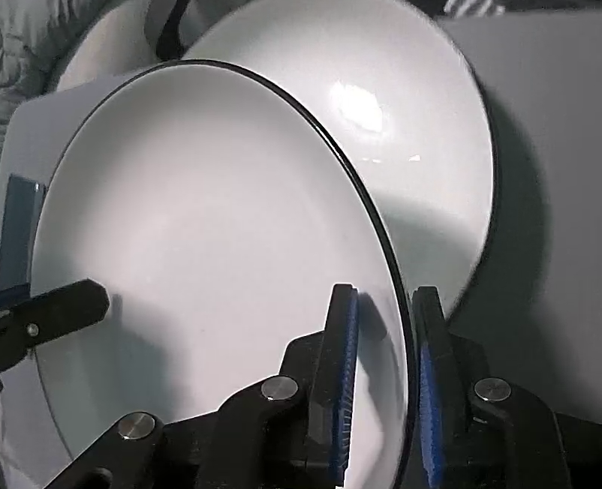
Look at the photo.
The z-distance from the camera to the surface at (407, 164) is 18 centimetres.
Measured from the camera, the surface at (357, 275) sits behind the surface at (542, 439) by 6 centimetres.
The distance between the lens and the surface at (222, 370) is 16 centimetres.
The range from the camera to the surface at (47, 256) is 19 centimetres.
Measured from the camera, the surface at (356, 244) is 12 centimetres away.
